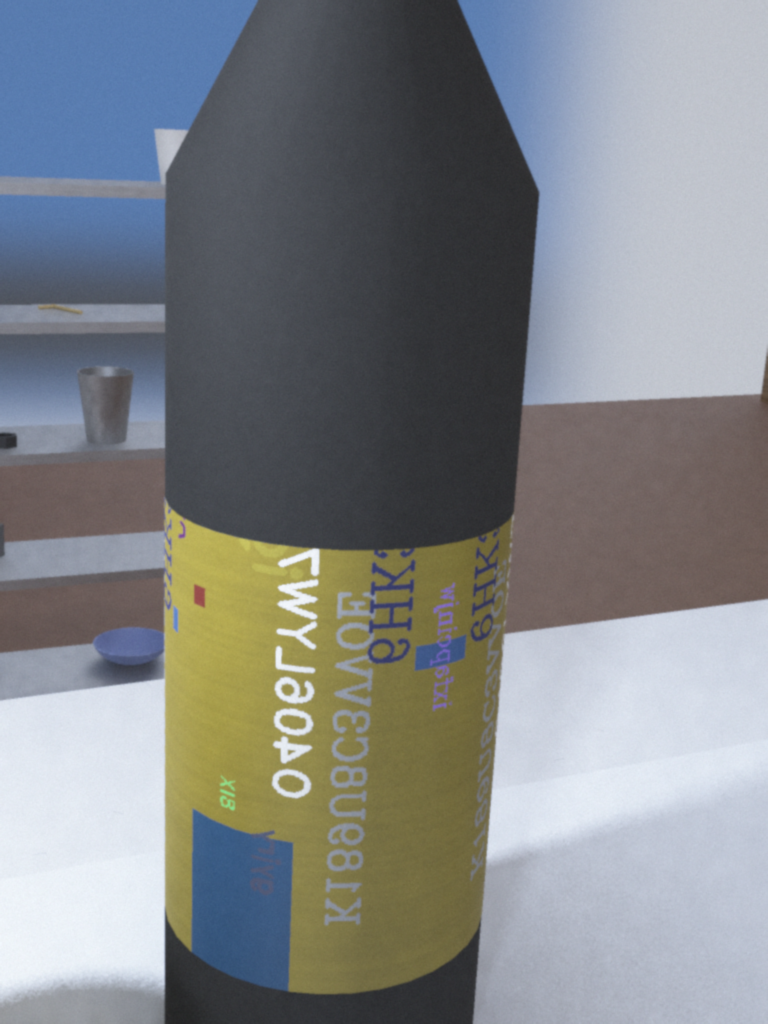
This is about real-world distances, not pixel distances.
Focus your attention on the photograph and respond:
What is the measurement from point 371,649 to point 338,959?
0.268ft

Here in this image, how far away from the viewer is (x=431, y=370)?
278 millimetres

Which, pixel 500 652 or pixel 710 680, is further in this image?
pixel 710 680

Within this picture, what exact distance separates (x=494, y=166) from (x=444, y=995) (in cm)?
20.8

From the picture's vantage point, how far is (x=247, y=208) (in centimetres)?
26.9

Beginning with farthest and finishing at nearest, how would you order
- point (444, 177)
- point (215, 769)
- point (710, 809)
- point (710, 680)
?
point (710, 680) → point (710, 809) → point (215, 769) → point (444, 177)

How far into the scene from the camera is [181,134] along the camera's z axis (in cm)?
190.7

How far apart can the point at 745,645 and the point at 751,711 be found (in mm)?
84

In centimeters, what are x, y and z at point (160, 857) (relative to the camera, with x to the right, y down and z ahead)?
(-7.7, 12.0, 44.6)

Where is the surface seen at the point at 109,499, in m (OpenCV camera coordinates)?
(-0.806, -0.037, 3.779)

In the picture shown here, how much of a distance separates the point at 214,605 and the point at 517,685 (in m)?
0.326

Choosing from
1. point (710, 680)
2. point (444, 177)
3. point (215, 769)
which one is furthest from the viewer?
point (710, 680)

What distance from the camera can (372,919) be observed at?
0.313m

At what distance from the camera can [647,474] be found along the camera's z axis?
172.58 inches

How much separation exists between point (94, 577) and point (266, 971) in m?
1.704

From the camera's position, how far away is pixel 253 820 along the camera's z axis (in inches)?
12.10

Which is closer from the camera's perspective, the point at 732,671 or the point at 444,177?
the point at 444,177

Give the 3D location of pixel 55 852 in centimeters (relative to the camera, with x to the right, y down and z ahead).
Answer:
(-11.4, 11.8, 44.7)

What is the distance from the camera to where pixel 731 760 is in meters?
0.538

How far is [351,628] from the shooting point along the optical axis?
290 mm

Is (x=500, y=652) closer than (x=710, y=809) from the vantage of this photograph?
Yes

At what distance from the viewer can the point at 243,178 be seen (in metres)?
0.269

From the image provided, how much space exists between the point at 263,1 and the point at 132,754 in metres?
0.324
